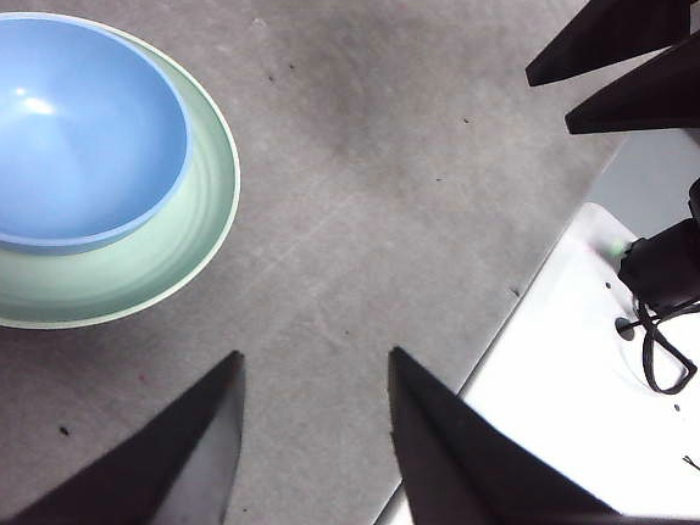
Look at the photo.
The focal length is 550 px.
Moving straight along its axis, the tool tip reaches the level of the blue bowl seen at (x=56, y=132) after 21.4 centimetres.
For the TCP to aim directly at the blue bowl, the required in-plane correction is 15.1 centimetres to the left and 1.4 centimetres up.
